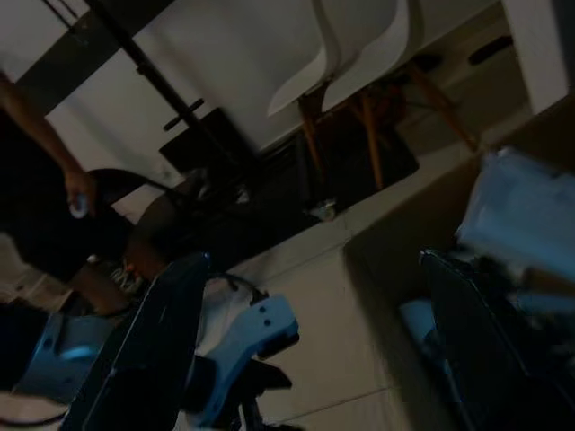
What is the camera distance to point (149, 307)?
0.077m

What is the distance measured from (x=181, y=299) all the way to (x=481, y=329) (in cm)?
6.6

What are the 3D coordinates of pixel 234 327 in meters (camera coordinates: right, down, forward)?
(-0.045, 0.098, 0.306)

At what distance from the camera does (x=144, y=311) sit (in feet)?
0.248

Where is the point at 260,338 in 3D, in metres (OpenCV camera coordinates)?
(-0.022, 0.102, 0.294)

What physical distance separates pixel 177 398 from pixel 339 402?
3.063 ft

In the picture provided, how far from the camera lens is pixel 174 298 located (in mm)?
81

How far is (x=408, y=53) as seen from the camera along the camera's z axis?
2.922 ft

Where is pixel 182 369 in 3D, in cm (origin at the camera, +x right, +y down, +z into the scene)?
(-2.4, 3.6, 8.2)

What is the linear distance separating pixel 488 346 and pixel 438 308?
0.080 ft

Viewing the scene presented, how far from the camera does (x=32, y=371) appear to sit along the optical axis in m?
0.267

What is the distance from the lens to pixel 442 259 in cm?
10.2

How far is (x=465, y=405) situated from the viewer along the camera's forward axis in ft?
0.255

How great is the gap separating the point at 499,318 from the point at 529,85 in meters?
0.883

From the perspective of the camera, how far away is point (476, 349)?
0.077 meters

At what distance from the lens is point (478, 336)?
7.7 cm
